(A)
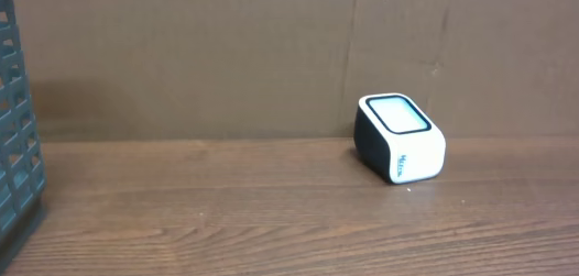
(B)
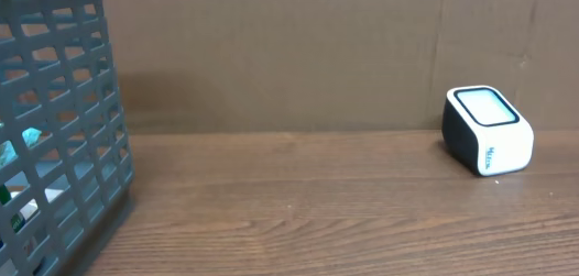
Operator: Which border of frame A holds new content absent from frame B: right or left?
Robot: right
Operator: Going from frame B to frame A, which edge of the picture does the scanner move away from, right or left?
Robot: right
